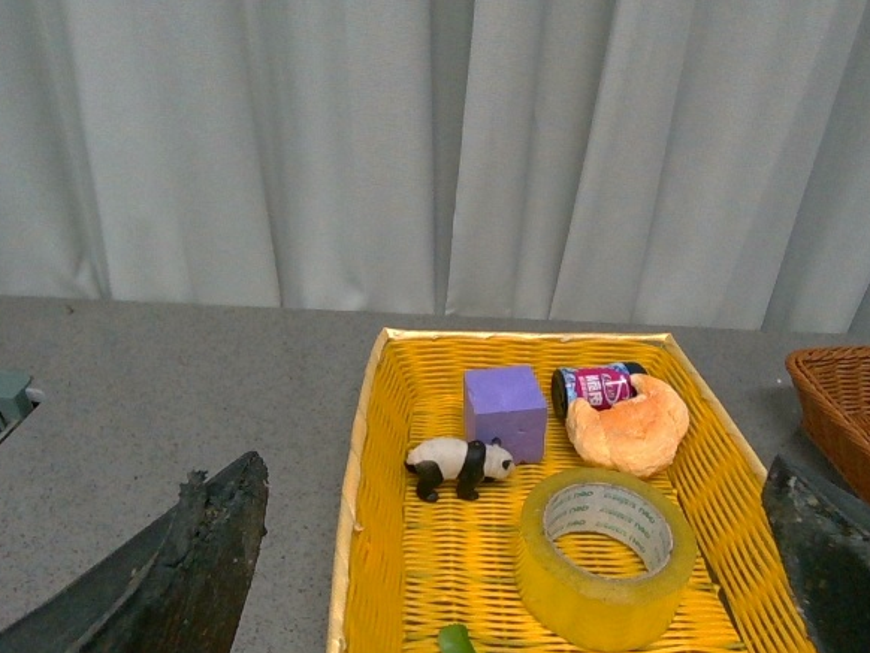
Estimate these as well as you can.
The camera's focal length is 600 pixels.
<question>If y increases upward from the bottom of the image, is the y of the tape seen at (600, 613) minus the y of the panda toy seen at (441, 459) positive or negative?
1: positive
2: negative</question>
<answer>2</answer>
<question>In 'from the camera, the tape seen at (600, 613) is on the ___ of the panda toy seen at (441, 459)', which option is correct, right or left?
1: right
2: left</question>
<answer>1</answer>
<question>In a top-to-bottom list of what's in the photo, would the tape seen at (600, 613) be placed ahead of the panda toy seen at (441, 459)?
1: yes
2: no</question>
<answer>2</answer>
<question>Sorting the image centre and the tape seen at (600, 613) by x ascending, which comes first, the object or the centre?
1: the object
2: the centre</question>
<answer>2</answer>
